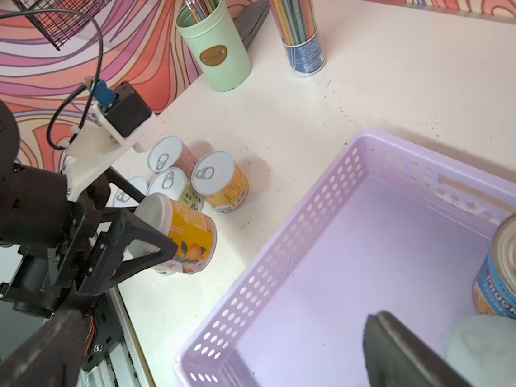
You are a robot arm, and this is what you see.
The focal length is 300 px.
| lateral correction for the small can at (513,375) | right: 20 centimeters |
| depth to the small can at (513,375) | 21 centimeters |
| the small can at (513,375) up/down offset (gripper frame) | down: 13 centimeters |
